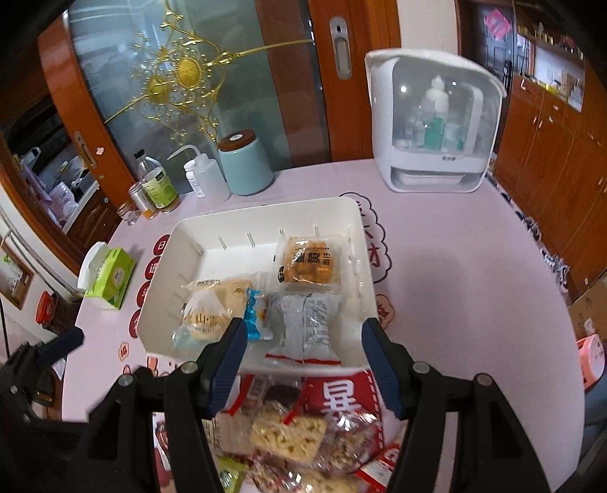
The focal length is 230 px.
How far does the spot at (303,335) sit from the spot at (241,189)? Give it in mm. A rough figure will do. -> approx. 385 mm
The spot at (296,208) or the spot at (429,212): which one is farther away from the camera? -> the spot at (429,212)
the spot at (241,189) or the spot at (229,289) nearer to camera -> the spot at (229,289)
